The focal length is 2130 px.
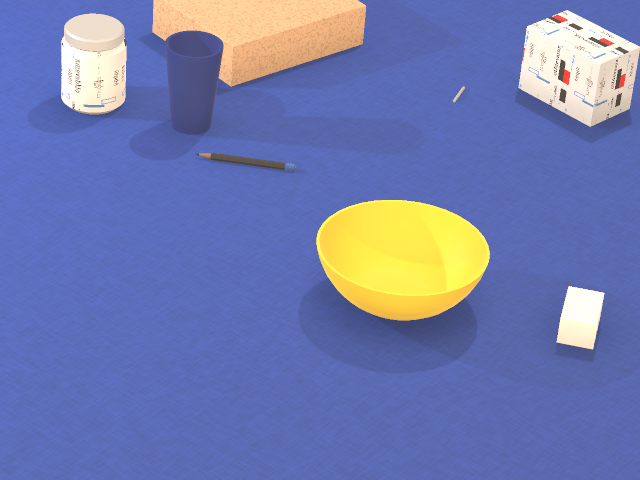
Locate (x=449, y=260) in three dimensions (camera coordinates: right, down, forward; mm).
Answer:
(133, 21, 2195)

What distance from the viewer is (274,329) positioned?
2111 mm

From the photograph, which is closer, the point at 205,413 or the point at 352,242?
the point at 205,413

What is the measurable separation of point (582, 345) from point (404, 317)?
0.592ft

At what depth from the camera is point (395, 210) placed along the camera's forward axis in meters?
2.21

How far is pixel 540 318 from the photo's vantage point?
2.16m

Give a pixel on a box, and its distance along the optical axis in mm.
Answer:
[578,67], 2477 mm

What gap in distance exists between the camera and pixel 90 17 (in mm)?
2429

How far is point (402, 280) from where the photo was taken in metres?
2.19

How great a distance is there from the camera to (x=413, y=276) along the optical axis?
2.20 metres

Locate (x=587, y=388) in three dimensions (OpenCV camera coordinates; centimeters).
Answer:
(25.9, 14.4, 206.6)

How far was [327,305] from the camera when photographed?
215.2cm

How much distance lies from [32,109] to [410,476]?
74.4cm

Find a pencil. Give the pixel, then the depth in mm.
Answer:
(248, 161), 2365 mm

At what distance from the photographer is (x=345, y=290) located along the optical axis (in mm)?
2099

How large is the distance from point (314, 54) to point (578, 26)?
0.32 m

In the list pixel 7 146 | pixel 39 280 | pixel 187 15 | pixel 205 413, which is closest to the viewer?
pixel 205 413

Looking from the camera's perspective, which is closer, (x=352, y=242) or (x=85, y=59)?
(x=352, y=242)

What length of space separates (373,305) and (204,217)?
26.9 cm
